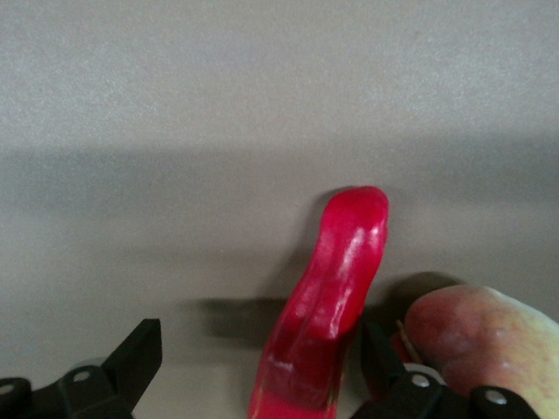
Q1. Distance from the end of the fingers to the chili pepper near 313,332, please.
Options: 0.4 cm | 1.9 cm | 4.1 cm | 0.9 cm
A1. 4.1 cm

